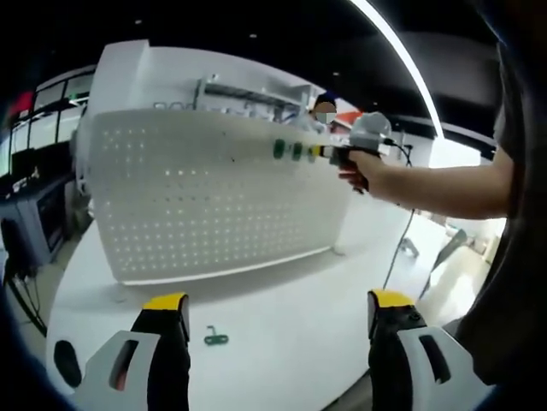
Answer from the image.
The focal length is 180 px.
Question: Is the point at x=388, y=260 more than 38 inches from where the picture was taken? (Y/N)
Answer: N

Question: What's the camera depth reading for the white desk located at x=282, y=334?
Answer: approx. 11.5 inches

Question: What's the camera depth reading for the white mounting plate located at x=205, y=197?
Answer: approx. 13.5 inches

